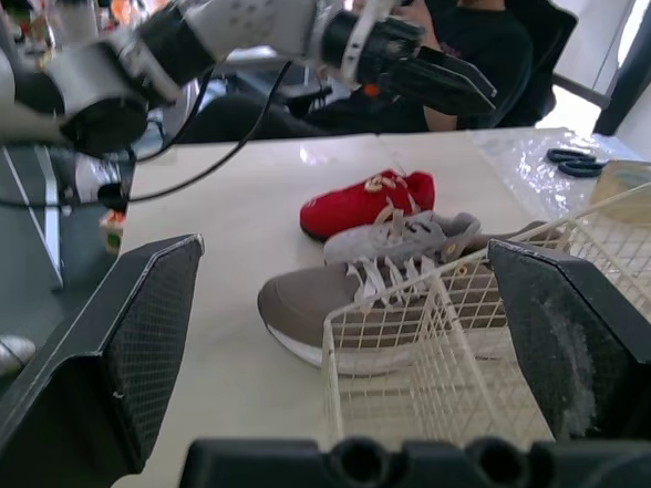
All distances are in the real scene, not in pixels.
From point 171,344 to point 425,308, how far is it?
224mm

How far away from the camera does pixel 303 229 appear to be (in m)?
0.498

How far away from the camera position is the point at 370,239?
44.1 centimetres

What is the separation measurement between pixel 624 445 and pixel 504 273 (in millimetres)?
51

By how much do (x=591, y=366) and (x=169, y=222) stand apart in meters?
0.491

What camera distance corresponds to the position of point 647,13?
88.3 cm

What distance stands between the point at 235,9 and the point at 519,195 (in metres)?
0.440

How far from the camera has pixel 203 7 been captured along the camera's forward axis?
312mm

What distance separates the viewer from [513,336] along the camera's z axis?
0.301ft

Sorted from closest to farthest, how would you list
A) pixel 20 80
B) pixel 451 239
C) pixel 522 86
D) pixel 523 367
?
pixel 523 367 → pixel 20 80 → pixel 451 239 → pixel 522 86

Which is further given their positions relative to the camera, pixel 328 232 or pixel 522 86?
pixel 522 86

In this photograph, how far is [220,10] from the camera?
314 millimetres

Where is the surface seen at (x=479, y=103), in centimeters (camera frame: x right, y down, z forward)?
(11.0, -10.1, 30.9)

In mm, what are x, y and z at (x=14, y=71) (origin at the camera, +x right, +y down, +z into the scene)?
(-218, -121, 295)

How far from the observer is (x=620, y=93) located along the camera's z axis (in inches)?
36.42

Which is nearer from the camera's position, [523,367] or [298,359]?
[523,367]

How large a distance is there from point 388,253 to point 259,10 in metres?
0.236

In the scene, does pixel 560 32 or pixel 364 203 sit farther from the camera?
pixel 560 32

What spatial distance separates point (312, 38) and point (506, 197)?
36.8cm

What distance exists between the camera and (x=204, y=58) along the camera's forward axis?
0.332 metres

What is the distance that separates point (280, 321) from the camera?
1.098 ft

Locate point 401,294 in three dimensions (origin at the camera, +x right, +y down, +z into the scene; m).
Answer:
(0.058, 0.039, 0.338)

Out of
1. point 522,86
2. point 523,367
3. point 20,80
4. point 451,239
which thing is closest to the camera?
point 523,367
